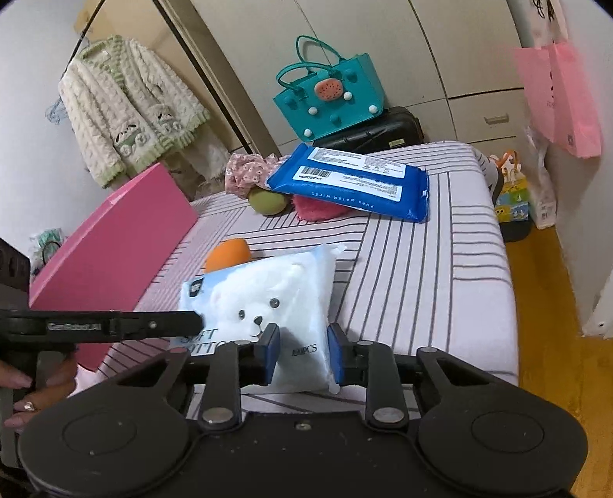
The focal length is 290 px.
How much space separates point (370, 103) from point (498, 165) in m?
0.535

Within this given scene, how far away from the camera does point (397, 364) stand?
0.274 ft

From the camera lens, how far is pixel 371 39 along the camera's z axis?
771 millimetres

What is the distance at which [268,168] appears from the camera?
0.280m

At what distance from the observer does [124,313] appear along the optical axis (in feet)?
0.493

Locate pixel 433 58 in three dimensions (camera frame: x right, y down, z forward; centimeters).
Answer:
(42.7, -65.1, 75.3)

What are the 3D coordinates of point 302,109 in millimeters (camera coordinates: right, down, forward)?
(-12, -443, 845)

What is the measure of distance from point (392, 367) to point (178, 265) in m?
0.314

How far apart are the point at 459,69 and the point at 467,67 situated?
3.3 cm

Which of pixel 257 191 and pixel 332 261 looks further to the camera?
pixel 257 191

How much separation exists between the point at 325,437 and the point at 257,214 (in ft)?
1.012

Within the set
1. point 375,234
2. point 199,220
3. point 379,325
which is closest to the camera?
point 379,325

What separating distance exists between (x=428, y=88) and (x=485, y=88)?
214 mm

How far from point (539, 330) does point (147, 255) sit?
3.197 feet

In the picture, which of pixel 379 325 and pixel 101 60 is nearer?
pixel 379 325

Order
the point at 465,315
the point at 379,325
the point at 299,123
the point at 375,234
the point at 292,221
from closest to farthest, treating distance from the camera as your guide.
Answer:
1. the point at 465,315
2. the point at 379,325
3. the point at 375,234
4. the point at 292,221
5. the point at 299,123

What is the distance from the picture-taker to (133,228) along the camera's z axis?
1.073 feet

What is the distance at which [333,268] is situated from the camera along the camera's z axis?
0.534ft

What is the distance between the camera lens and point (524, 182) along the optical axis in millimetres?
806

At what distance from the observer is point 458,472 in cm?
3.3

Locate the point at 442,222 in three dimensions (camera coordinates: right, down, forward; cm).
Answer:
(10.0, -2.1, 19.5)

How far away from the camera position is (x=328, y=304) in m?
0.152

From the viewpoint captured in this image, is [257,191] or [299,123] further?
[299,123]
